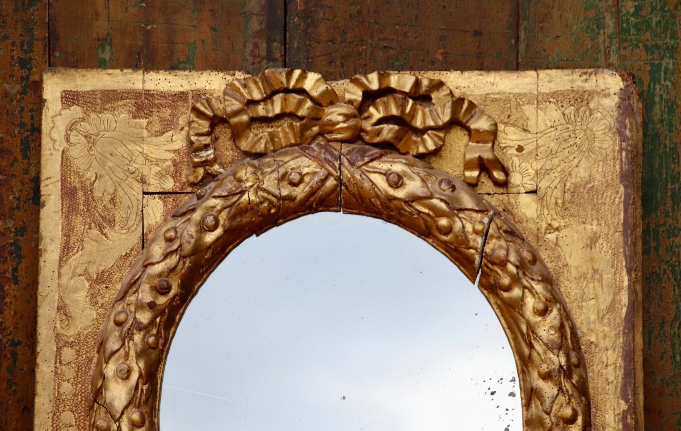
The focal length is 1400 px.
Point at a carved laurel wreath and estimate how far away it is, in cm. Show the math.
Pixel: (338, 185)
Edge pixels: (151, 240), (515, 229)
Span in pixels = sqrt((515 - 151)^2 + (240 - 229)^2) = 364 px
Physical span ≈ 26.5 cm
Depth = focal length * physical span / span in pixels = 1400 * 26.5 / 364 = 101.9 cm
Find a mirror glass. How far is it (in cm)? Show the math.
Pixel: (340, 338)
Edge pixels: (176, 335), (506, 340)
Span in pixels = sqrt((506 - 176)^2 + (340 - 335)^2) = 330 px
Physical span ≈ 23.6 cm
Depth = focal length * physical span / span in pixels = 1400 * 23.6 / 330 = 100.1 cm
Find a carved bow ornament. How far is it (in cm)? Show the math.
Pixel: (339, 118)
Edge pixels: (192, 112), (494, 123)
Span in pixels = sqrt((494 - 192)^2 + (123 - 112)^2) = 302 px
Physical span ≈ 22.4 cm
Depth = focal length * physical span / span in pixels = 1400 * 22.4 / 302 = 103.8 cm
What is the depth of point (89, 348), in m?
1.02
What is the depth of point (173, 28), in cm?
114.5
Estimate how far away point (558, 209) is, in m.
1.02
